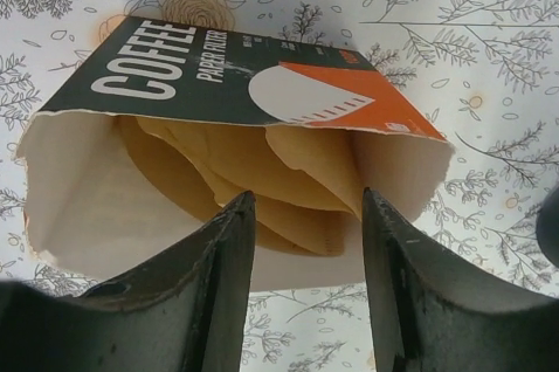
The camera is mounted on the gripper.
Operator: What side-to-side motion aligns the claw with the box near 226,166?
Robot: left by 0.032 m
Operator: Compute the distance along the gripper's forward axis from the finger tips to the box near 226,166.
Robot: about 0.030 m
